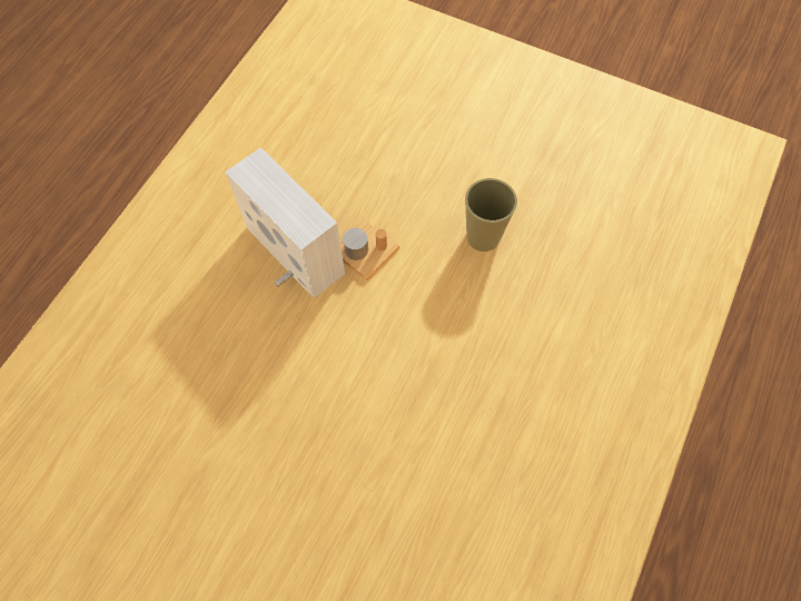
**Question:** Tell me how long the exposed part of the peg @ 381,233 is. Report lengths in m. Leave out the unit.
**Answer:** 0.034

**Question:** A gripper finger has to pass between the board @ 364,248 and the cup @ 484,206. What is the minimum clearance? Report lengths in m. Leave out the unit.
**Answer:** 0.094

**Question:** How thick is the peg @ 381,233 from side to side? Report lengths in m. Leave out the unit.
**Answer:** 0.015

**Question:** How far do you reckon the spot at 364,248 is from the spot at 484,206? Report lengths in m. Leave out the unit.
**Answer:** 0.174

